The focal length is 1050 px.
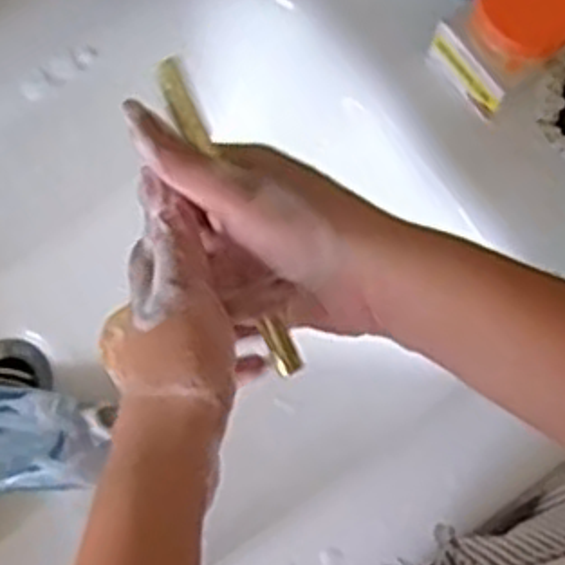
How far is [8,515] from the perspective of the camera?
717 millimetres

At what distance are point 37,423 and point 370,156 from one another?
0.27 m

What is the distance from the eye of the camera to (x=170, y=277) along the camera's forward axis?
0.41 m

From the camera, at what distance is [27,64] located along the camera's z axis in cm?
65.5

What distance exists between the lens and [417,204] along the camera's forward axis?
64.9cm

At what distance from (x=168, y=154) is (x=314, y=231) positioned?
0.07 meters

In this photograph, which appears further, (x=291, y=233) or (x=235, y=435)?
(x=235, y=435)

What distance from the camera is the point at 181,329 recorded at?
401mm

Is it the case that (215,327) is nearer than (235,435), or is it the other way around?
(215,327)

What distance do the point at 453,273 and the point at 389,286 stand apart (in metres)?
0.03

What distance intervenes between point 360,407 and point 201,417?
0.28 m

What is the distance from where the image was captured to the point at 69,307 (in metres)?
0.72

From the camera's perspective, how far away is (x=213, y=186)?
42.2 centimetres

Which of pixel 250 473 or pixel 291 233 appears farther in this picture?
pixel 250 473

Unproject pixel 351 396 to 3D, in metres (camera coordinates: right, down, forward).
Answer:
(0.044, 0.072, 0.678)

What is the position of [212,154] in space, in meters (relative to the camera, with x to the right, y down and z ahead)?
(-0.030, -0.055, 0.447)

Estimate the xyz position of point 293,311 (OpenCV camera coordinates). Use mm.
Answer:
(5, 12, 463)

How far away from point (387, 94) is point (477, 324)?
0.828ft

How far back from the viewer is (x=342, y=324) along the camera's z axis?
44.3 centimetres

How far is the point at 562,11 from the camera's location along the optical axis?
0.56m

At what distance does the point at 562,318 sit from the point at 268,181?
12.7 centimetres
